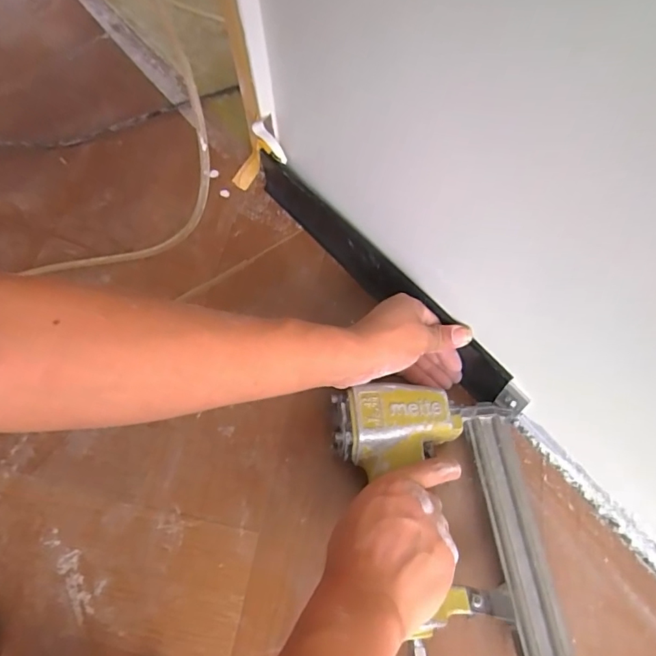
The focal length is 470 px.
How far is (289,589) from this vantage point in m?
0.391

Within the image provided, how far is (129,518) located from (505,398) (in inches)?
14.57

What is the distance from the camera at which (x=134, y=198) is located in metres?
0.626

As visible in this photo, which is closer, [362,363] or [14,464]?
[362,363]

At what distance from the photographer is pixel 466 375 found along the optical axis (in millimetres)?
475

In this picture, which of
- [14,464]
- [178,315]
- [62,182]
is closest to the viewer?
[178,315]

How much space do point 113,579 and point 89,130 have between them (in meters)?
0.588

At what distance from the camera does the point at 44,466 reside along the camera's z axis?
46.2 cm

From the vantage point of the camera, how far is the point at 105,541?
0.427 metres

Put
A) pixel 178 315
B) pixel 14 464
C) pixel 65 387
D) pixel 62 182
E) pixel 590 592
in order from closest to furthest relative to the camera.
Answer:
pixel 65 387 < pixel 178 315 < pixel 590 592 < pixel 14 464 < pixel 62 182

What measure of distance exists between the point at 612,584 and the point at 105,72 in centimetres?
93.4

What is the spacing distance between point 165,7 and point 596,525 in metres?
0.980

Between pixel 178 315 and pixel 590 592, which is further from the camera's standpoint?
pixel 590 592

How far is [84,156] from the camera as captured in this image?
26.48 inches

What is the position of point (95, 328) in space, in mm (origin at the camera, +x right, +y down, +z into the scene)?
(-137, 0, 285)

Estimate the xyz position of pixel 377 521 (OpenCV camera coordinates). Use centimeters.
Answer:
(3.6, 14.1, 33.7)

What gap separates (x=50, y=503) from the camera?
1.459 feet

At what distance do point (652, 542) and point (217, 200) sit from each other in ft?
1.966

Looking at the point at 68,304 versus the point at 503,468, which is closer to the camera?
the point at 68,304

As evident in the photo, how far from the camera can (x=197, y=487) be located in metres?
0.444

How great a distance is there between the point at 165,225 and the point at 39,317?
14.04 inches

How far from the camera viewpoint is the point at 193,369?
31.3 centimetres

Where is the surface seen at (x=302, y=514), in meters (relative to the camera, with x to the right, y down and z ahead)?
(-0.023, 0.172, 0.428)
